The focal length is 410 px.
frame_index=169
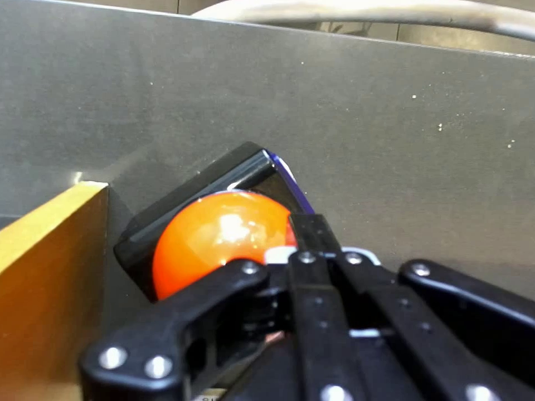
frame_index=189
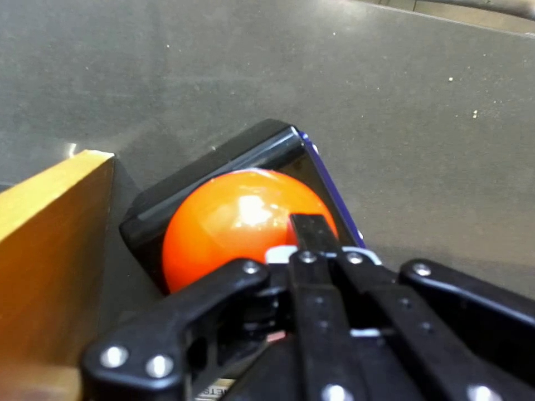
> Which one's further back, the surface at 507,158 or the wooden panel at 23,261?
The surface at 507,158
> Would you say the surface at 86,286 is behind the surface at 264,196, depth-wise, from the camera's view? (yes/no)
Yes
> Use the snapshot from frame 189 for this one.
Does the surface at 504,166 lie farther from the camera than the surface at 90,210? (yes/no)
Yes
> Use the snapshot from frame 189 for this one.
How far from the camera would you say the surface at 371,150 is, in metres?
0.294 metres
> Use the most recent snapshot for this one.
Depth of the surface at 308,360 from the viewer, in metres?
0.077 metres
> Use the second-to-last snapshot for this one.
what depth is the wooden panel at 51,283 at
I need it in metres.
0.177 metres
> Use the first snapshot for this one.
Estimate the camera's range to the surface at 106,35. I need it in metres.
0.272 metres
